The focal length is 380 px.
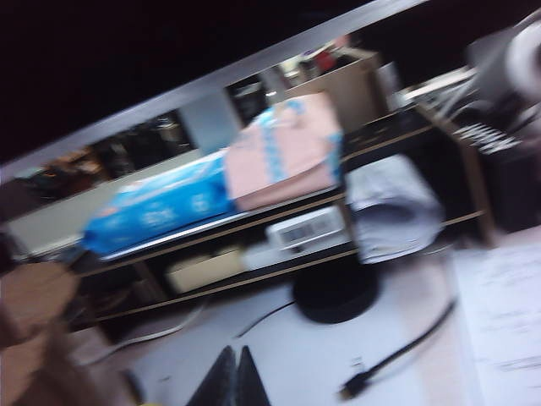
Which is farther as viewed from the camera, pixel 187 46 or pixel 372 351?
pixel 187 46

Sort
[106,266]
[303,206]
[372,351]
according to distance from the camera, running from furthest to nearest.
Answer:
1. [106,266]
2. [303,206]
3. [372,351]

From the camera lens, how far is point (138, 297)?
1.550 feet

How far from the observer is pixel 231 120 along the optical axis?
52.8 cm

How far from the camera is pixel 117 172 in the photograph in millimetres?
715

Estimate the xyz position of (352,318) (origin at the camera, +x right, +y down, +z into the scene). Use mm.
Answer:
(74, 113, 374)

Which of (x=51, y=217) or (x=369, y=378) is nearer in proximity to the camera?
(x=369, y=378)

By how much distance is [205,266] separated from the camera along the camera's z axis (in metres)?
0.450

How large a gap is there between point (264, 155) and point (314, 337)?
0.187 meters

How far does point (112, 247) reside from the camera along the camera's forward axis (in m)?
0.456

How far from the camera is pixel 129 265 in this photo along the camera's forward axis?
455 millimetres

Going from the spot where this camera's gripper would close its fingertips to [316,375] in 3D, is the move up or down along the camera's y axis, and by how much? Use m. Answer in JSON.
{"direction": "down", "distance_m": 0.111}

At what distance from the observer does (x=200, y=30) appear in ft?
1.352

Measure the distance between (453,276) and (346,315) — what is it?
0.110 m

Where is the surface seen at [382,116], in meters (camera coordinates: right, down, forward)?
(0.155, -0.123, 0.556)

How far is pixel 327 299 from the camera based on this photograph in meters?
0.386

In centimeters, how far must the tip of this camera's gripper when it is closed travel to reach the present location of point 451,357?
25.7

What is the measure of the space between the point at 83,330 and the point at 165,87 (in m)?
0.394

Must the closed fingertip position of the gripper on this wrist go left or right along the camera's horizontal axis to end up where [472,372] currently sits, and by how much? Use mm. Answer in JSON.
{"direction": "right", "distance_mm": 149}

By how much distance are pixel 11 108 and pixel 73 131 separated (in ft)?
0.269

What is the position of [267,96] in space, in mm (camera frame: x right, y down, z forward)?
(-11, -151, 548)

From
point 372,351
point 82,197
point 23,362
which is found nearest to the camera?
point 23,362

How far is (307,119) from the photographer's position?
425 mm

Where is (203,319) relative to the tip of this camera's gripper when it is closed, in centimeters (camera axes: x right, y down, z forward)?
(-8.1, 11.0, 38.7)

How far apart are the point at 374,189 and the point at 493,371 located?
16.9 centimetres

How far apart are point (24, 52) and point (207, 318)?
38.1 centimetres

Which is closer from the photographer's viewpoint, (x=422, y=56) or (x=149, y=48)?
(x=149, y=48)
